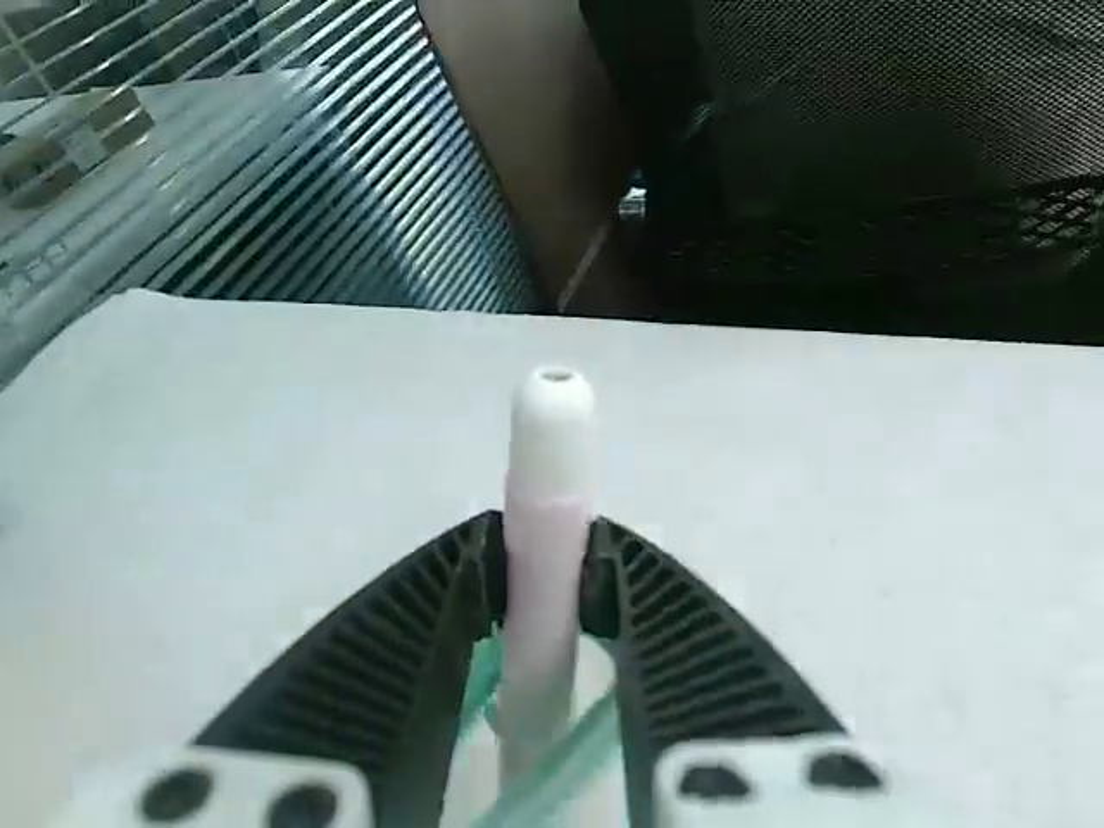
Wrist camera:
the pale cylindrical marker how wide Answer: 1.2 cm
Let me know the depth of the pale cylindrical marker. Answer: 12.8 cm
